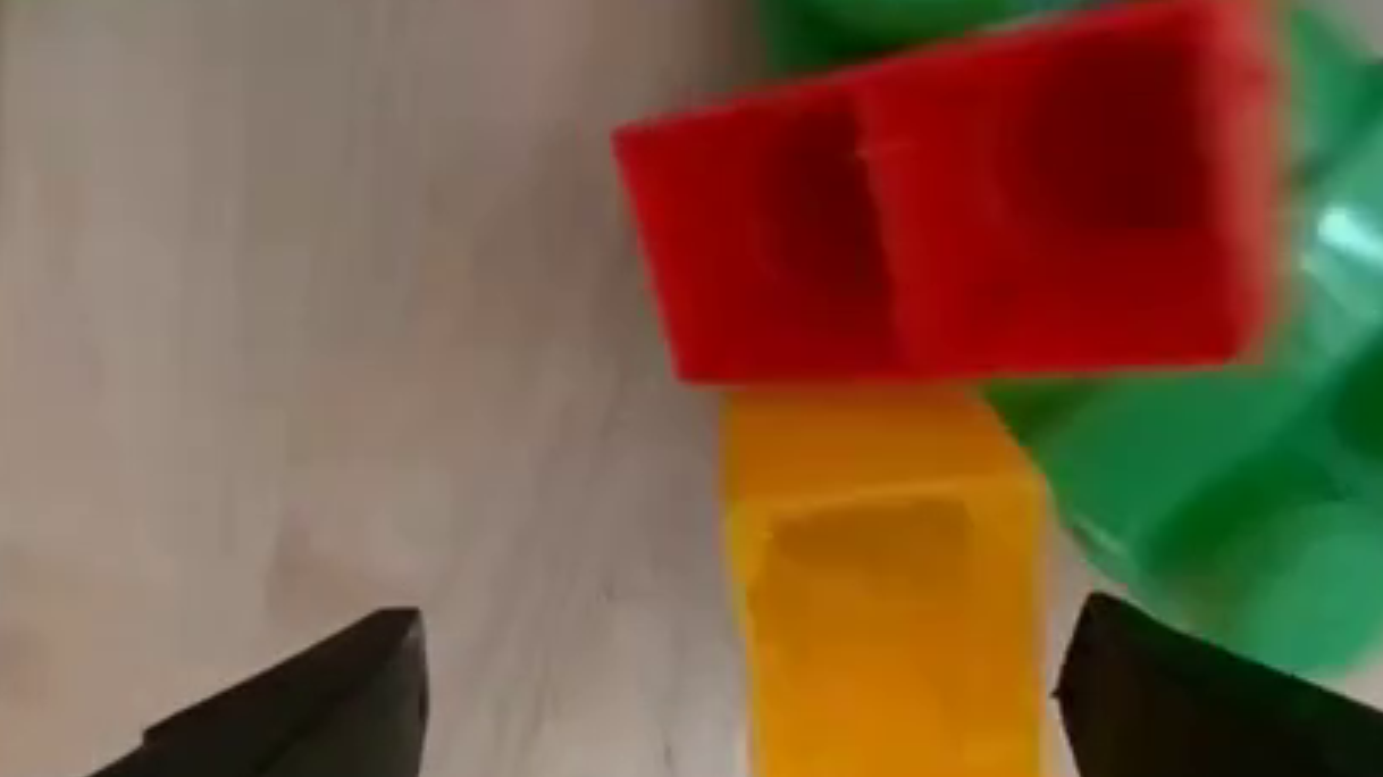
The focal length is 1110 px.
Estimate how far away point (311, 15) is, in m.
0.141
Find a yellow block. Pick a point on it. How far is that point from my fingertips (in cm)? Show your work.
Where the fingertips would meet: pixel (746, 654), depth ≈ 10.9 cm
Yellow block: pixel (883, 666), depth ≈ 10.6 cm
Forward = object depth − fingertip depth = 10.6 − 10.9 = -0.3 cm
Right of the fingertips ≈ 1.3 cm
Down from the fingertips ≈ 0.1 cm
Distance = √(forward² + right² + down²) = √((-0.3)² + 1.3² + 0.1²) = 1.3 cm
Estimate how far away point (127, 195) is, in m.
0.151
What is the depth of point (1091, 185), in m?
0.103
